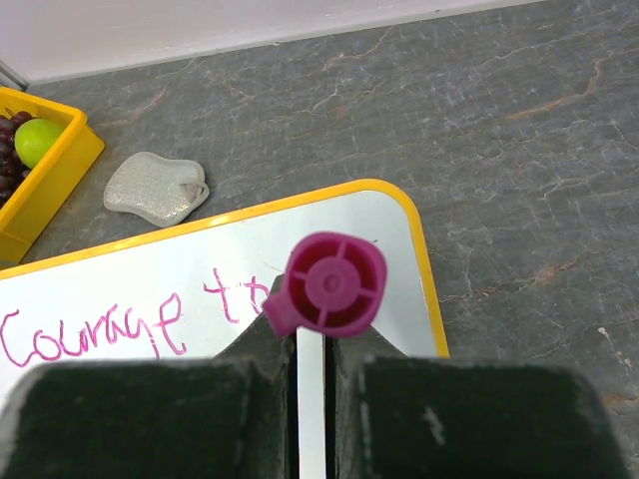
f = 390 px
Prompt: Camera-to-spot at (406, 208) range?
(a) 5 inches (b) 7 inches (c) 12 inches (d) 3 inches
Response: b

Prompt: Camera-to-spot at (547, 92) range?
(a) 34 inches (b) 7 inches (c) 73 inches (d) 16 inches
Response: d

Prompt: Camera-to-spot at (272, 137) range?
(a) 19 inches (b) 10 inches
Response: a

